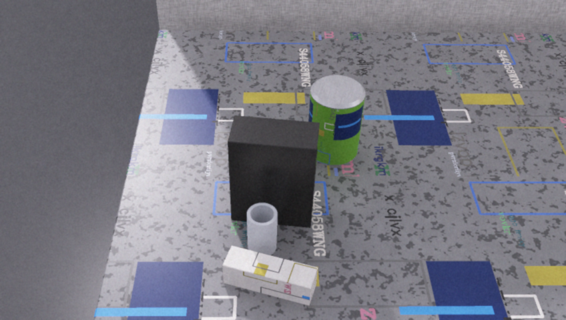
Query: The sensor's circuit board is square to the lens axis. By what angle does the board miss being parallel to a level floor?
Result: About 47°.
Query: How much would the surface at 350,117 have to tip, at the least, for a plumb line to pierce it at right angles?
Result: About 90°.
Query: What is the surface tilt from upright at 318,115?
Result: About 0°.
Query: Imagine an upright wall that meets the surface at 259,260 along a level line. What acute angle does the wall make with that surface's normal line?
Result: About 0°.
